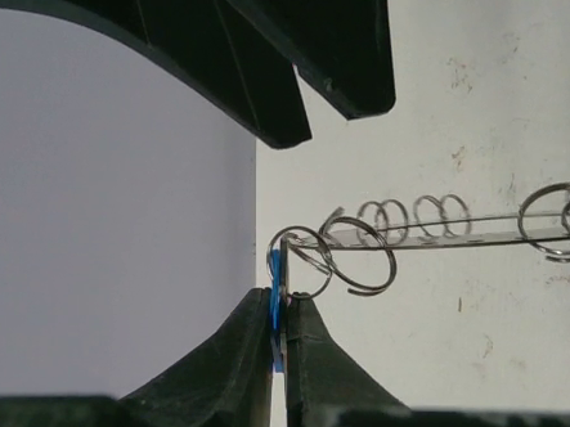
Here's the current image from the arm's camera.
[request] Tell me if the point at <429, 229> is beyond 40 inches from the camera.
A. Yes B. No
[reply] B
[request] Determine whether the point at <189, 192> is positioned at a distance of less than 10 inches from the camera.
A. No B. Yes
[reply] A
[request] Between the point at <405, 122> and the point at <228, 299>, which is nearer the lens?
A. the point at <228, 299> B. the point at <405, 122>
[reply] B
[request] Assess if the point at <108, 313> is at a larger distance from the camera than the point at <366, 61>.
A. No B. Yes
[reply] B
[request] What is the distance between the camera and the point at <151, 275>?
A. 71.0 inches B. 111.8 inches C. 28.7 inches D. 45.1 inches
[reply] C
